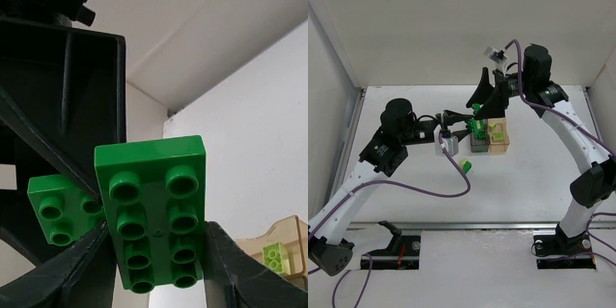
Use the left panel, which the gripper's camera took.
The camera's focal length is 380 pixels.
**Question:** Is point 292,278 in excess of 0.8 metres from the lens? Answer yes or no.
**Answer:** No

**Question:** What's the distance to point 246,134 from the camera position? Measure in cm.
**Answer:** 73.0 centimetres

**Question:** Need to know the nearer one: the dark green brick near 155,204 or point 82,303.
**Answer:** Point 82,303

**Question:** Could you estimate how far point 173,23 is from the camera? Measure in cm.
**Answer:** 82.4 centimetres

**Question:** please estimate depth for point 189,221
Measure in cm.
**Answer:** 12.2 centimetres

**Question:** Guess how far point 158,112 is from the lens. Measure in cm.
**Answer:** 101.8 centimetres

